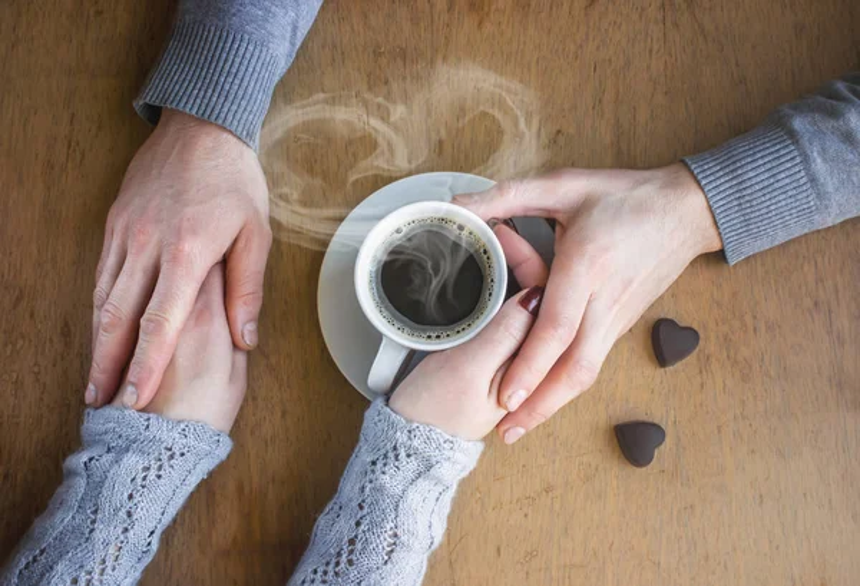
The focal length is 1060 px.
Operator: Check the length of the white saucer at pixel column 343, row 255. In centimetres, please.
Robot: 13.9 centimetres
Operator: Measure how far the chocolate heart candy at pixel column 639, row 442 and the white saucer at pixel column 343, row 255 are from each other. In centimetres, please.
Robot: 21.9 centimetres
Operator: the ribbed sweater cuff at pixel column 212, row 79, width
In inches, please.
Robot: 3.1 inches
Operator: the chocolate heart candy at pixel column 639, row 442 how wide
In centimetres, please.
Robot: 2.9 centimetres
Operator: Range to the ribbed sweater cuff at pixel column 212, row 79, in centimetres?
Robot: 67.5 centimetres
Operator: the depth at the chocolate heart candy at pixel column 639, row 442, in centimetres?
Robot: 65.8 centimetres
